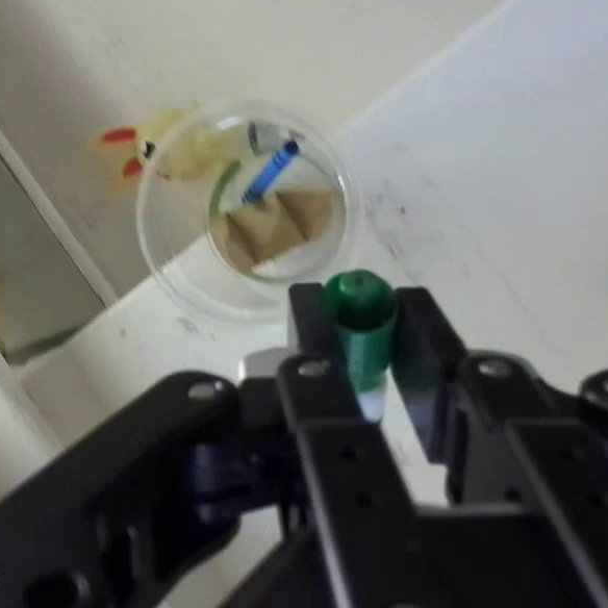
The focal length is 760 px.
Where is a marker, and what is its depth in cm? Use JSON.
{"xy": [288, 151], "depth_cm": 38.4}
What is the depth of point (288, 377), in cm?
12.7
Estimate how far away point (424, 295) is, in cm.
16.0
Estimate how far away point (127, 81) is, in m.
0.657
